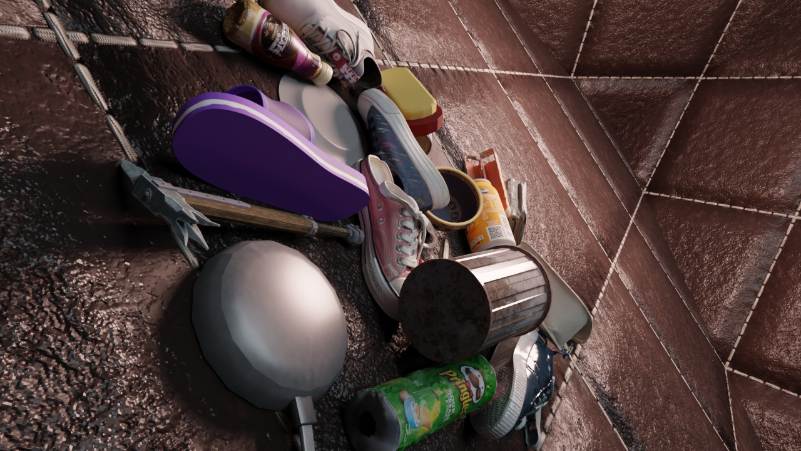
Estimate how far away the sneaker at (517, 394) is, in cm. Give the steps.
Edges: (537, 330), (496, 438)
Actual size across the line of sight ≈ 16.1 cm
Size in pixels = √((537 − 496)² + (438 − 330)²) = 116 px
Focal length ≈ 570 px
Distance = focal length × actual size / size in pixels = 570 × 16.1 / 116 = 79.1 cm
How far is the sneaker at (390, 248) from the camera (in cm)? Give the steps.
Edges: (386, 163), (397, 321)
Actual size across the line of sight ≈ 21.2 cm
Size in pixels = √((397 − 386)² + (321 − 163)²) = 158 px
Distance = focal length × actual size / size in pixels = 570 × 21.2 / 158 = 76.5 cm
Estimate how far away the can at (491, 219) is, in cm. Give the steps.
Edges: (475, 179), (494, 246)
Actual size across the line of sight ≈ 12.7 cm
Size in pixels = √((494 − 475)² + (246 − 179)²) = 70 px
Distance = focal length × actual size / size in pixels = 570 × 12.7 / 70 = 103.4 cm
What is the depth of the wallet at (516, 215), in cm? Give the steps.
Edges: (514, 178), (517, 245)
Actual size across the line of sight ≈ 13.5 cm
Size in pixels = √((517 − 514)² + (245 − 178)²) = 67 px
Distance = focal length × actual size / size in pixels = 570 × 13.5 / 67 = 114.9 cm
